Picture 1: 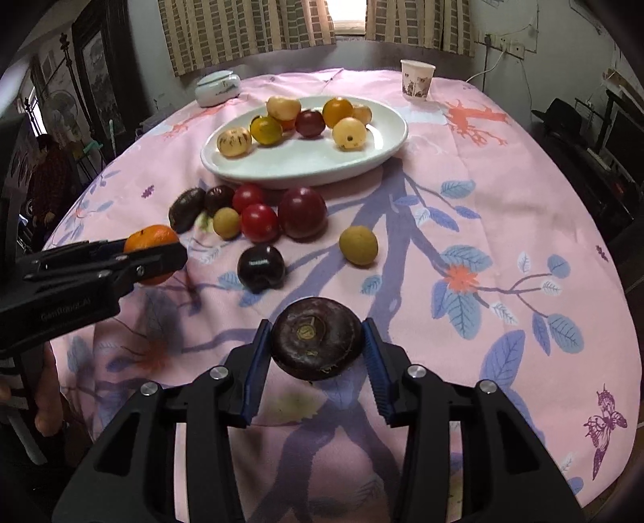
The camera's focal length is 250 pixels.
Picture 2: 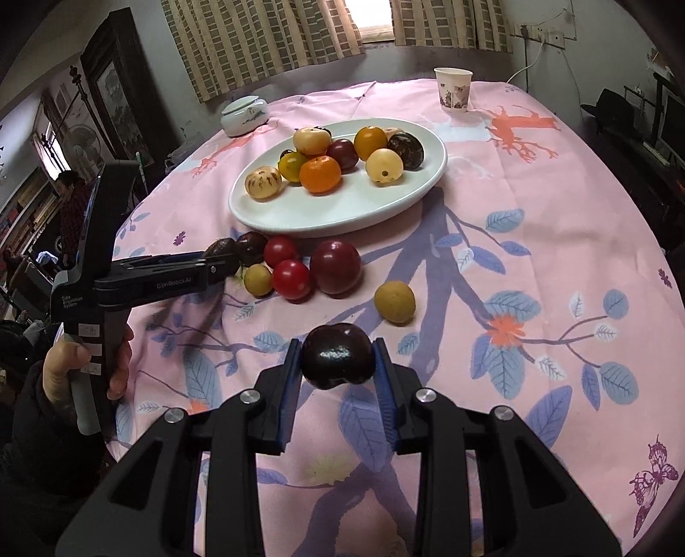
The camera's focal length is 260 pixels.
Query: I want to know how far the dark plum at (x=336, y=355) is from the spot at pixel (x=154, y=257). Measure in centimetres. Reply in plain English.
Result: The real-world distance between the dark plum at (x=336, y=355) and the spot at pixel (x=154, y=257) is approximately 18.3 centimeters.
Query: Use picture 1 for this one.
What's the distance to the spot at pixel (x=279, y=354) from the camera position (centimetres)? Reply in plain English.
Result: The distance between the lens and the spot at pixel (x=279, y=354) is 10.4 centimeters.
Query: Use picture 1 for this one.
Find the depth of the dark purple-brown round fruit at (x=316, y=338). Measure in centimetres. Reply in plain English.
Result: In camera coordinates, the dark purple-brown round fruit at (x=316, y=338) has a depth of 10.3 centimeters.
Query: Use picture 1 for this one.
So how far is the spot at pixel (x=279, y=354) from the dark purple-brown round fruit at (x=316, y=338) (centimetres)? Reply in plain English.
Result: The vector from the spot at pixel (x=279, y=354) to the dark purple-brown round fruit at (x=316, y=338) has a length of 1.9 centimeters.
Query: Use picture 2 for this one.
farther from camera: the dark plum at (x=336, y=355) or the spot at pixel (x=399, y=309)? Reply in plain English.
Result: Given the dark plum at (x=336, y=355) and the spot at pixel (x=399, y=309), the farther one from the lens is the spot at pixel (x=399, y=309).
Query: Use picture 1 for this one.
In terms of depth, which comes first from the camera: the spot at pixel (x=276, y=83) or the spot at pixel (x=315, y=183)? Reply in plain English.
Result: Between the spot at pixel (x=276, y=83) and the spot at pixel (x=315, y=183), the one that comes first in depth is the spot at pixel (x=315, y=183).
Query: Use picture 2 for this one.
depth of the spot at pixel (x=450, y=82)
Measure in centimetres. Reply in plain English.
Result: The distance between the camera and the spot at pixel (x=450, y=82) comes out to 33.4 centimeters.
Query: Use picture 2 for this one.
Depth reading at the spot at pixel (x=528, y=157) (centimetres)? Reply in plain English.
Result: The camera sees the spot at pixel (x=528, y=157) at a depth of 24.8 centimeters.
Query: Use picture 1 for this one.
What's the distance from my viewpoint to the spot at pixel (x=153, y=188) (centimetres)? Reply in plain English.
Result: The spot at pixel (x=153, y=188) lies at roughly 28.9 centimeters from the camera.
